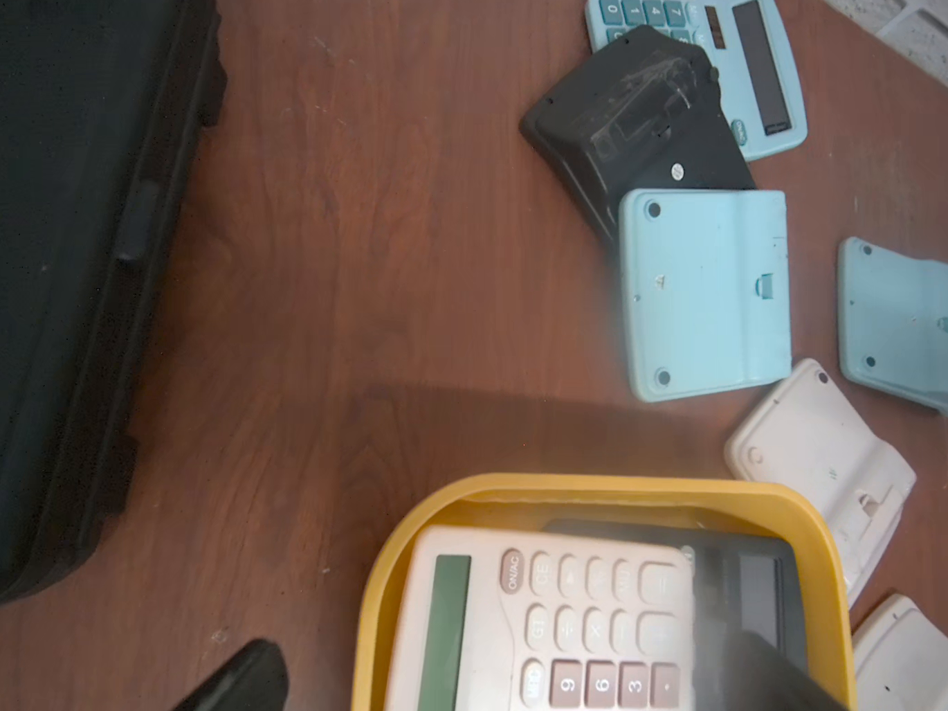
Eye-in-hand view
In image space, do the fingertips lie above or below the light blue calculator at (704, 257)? Below
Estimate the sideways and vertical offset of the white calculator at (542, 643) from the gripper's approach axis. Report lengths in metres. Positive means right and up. (+0.015, -0.093)
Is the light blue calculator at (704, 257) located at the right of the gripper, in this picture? Yes
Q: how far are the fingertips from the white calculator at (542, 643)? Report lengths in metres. 0.117
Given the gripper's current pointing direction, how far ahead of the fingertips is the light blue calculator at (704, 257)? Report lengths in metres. 0.227
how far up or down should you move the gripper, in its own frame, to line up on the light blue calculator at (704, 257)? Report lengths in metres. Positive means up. +0.025
